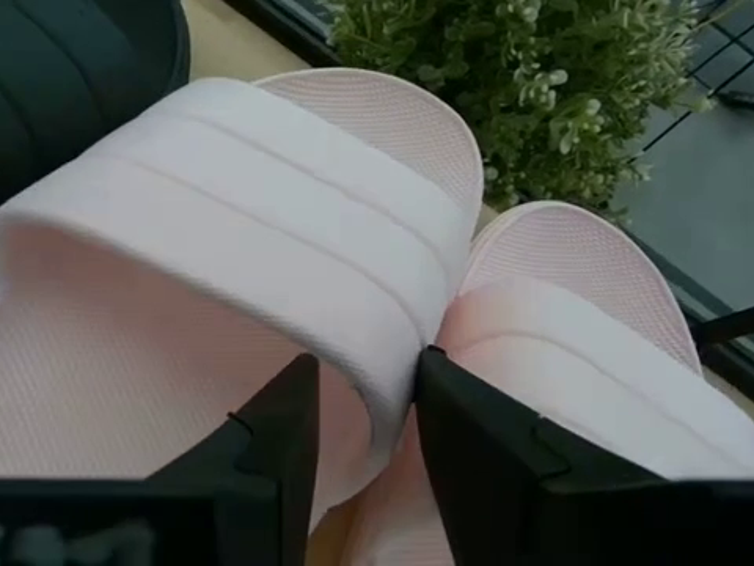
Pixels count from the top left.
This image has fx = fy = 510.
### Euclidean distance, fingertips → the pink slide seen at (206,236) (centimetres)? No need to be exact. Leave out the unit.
4

